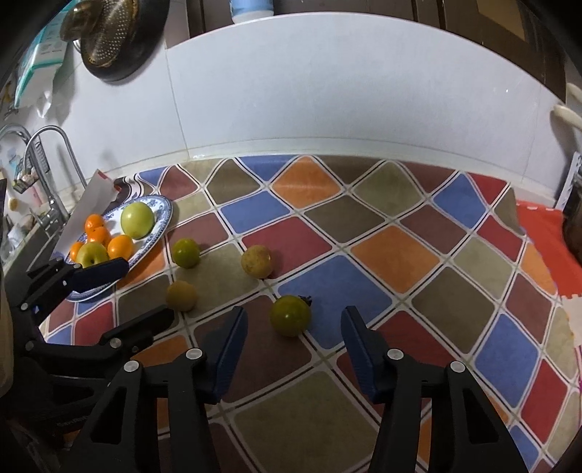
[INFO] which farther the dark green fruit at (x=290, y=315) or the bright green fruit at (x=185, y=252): the bright green fruit
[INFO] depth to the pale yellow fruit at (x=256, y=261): 17.5cm
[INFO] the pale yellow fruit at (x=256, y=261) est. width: 2.7cm
